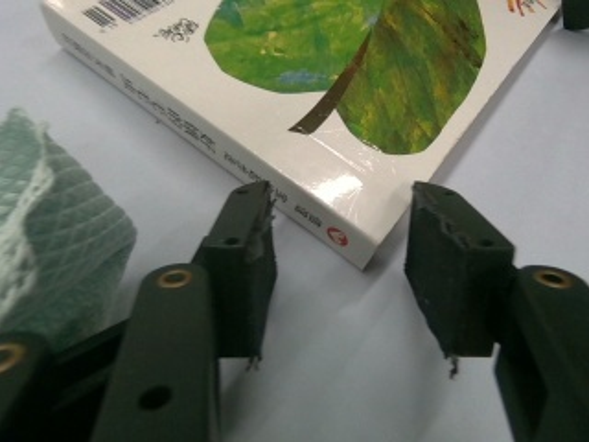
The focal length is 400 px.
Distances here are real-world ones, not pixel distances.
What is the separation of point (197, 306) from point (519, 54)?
0.15m

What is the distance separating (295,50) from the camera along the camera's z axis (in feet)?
0.42

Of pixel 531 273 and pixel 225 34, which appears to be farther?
pixel 225 34

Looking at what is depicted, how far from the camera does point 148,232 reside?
112mm

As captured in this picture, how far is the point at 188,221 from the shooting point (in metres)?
0.11

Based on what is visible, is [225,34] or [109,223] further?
[225,34]

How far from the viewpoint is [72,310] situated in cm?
7.5

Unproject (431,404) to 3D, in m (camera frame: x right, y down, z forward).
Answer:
(0.034, 0.045, 0.096)

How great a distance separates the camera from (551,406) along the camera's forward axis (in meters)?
0.05

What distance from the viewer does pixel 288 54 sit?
12.6cm

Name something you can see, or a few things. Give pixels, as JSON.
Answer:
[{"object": "green mesh cloth", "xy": [13, 229]}]

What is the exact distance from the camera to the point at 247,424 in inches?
3.62

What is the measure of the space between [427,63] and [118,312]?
0.12 meters

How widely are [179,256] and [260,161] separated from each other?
34 millimetres

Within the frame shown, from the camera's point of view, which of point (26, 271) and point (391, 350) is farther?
point (391, 350)

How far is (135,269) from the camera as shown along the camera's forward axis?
106mm

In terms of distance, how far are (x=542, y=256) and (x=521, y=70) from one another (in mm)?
83

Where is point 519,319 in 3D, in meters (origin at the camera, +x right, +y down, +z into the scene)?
(0.036, 0.016, 0.062)
